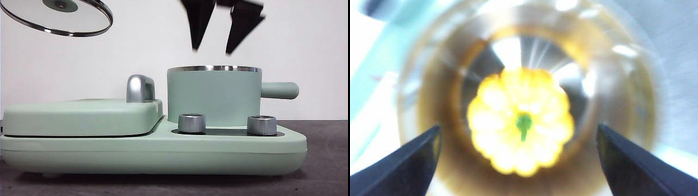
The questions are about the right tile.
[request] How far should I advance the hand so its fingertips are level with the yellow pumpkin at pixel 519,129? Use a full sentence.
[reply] To be level with the yellow pumpkin at pixel 519,129, the gripper must still advance 4.9 centimeters.
